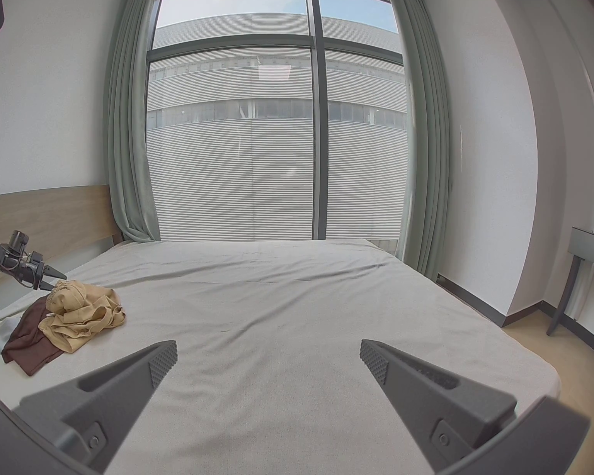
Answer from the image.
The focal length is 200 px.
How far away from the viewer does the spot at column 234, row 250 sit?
Approximately 123.5 cm.
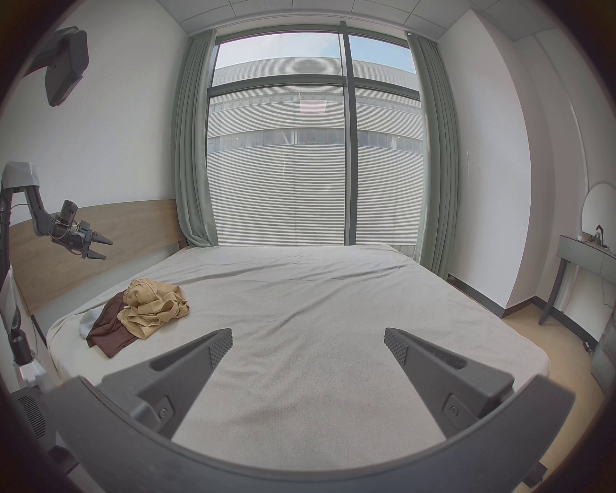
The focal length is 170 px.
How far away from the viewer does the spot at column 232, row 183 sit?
Approximately 146.7 cm.
